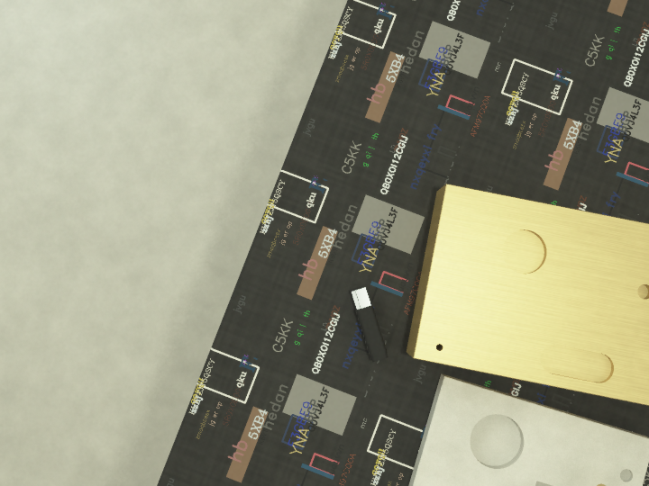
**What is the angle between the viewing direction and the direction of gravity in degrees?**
3

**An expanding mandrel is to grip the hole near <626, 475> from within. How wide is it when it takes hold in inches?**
0.4

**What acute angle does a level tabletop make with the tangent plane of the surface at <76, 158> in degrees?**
0

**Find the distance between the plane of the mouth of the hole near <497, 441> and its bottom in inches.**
0.3

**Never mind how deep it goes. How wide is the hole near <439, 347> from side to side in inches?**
0.2

